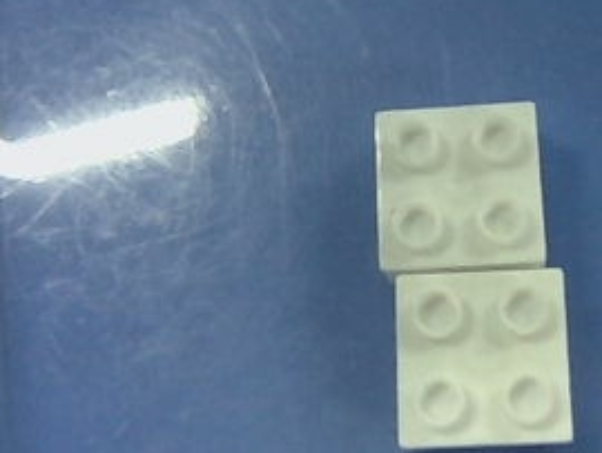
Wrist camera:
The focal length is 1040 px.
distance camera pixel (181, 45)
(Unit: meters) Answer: 0.236 m
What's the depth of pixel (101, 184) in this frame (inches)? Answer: 9.2 in
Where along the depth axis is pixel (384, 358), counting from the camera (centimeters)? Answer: 21.4 cm
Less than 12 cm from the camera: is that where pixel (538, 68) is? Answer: no
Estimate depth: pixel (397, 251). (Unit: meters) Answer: 0.198 m
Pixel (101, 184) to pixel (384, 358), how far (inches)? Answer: 2.8 in
